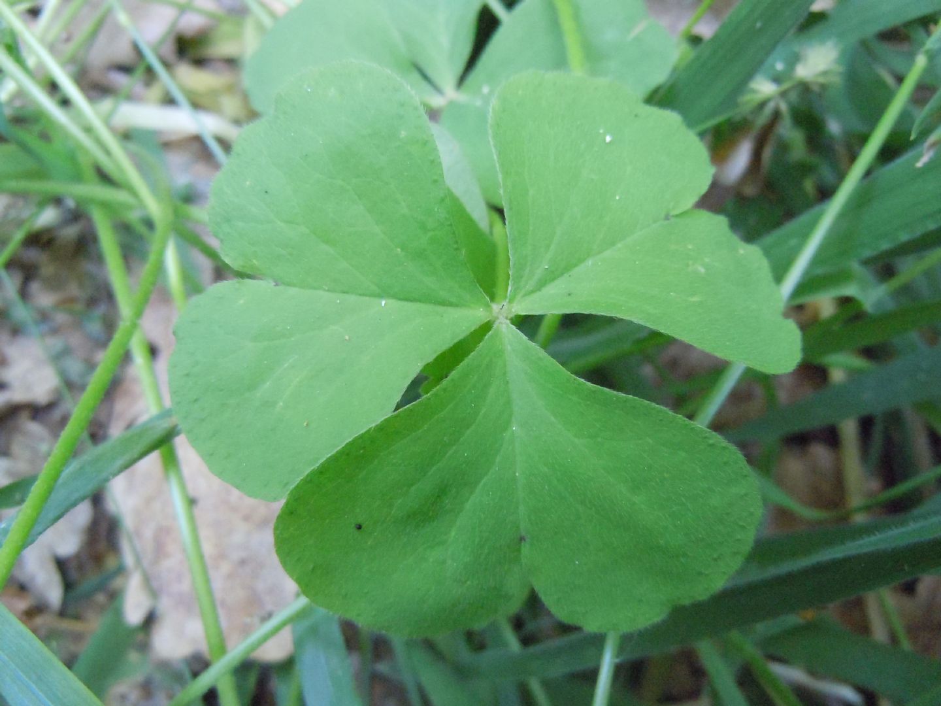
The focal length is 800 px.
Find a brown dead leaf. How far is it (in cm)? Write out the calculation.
Position in the image: (217, 534)
Endpoints: (153, 299), (257, 658)
Size in the image = sqrt((257 - 153)^2 + (658 - 299)^2) = 374 px
Physical size: about 3.5 cm
Depth = focal length * physical size / size in the image = 800 * 3.5 / 374 = 7.5 cm
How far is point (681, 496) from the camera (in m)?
0.050
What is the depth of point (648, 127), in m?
0.056
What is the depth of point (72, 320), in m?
0.082
